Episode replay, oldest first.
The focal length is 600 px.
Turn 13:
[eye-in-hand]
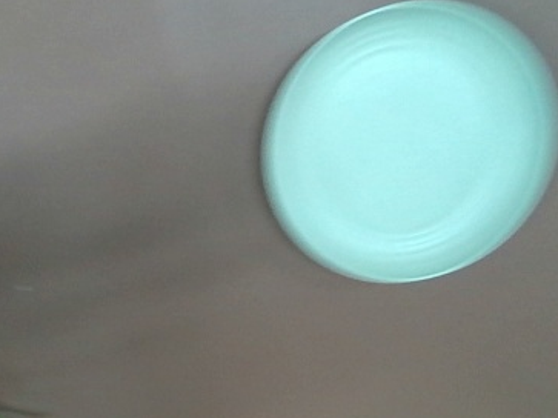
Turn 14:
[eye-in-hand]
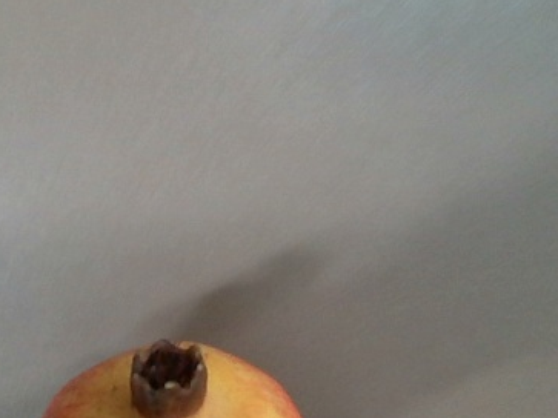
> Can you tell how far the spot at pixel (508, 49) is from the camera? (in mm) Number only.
189
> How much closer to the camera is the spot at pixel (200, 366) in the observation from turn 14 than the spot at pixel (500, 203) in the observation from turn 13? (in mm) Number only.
401
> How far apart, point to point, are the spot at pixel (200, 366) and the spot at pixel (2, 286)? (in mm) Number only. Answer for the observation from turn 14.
99
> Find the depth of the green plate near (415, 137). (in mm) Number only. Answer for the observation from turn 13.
507
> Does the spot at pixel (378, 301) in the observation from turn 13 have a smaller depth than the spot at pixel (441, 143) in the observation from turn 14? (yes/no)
No.
